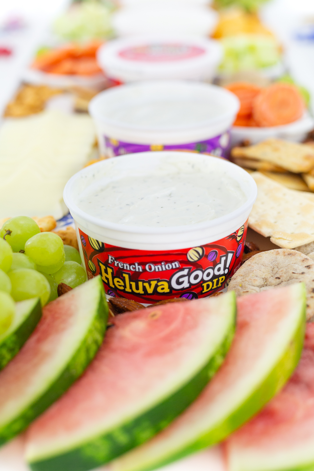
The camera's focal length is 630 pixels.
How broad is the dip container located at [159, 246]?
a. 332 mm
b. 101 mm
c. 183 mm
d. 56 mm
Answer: b
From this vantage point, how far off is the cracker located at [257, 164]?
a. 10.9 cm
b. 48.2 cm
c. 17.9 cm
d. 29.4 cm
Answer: b
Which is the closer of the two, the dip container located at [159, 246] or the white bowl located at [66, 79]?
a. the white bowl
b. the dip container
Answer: b
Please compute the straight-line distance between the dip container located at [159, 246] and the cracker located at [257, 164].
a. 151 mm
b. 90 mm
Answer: a
